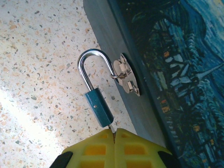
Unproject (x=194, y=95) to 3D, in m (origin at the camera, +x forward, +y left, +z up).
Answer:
(0.061, -0.037, -0.004)

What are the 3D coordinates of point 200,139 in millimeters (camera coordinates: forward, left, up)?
(61, -39, -24)

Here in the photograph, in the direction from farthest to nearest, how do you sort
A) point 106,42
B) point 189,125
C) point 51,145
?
1. point 51,145
2. point 106,42
3. point 189,125

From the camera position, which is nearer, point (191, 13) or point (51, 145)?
point (191, 13)

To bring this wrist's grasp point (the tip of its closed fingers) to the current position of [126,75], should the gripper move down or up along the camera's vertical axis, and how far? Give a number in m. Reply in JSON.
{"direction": "up", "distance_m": 0.040}

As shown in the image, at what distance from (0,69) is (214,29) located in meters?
0.155

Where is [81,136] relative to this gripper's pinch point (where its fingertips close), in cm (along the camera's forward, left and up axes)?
(3.2, 3.0, -1.2)

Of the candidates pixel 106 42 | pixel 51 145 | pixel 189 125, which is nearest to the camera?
pixel 189 125

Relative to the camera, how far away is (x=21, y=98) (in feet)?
0.388

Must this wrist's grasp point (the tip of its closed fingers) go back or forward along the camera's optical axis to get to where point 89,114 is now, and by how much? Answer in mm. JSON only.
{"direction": "forward", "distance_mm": 34}

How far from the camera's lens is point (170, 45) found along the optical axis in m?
0.060

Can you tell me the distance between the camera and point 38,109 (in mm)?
120

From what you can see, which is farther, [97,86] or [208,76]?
[97,86]

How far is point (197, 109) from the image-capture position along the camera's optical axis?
0.061 metres

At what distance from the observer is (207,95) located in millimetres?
62

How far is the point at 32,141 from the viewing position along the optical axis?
11.8cm

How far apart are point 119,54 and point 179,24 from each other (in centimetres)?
3.1

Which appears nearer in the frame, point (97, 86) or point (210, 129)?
point (210, 129)

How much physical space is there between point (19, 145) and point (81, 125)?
0.054 meters

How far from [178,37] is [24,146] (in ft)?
0.461

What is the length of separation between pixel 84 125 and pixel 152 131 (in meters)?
0.070

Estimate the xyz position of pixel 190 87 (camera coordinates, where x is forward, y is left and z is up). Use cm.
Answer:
(6.1, -3.5, -0.1)

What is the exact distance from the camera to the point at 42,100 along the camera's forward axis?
12.1 centimetres

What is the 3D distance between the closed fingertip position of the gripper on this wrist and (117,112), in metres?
0.039

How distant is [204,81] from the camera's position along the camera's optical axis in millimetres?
62

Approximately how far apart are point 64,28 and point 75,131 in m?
0.096

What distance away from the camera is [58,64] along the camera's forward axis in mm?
124
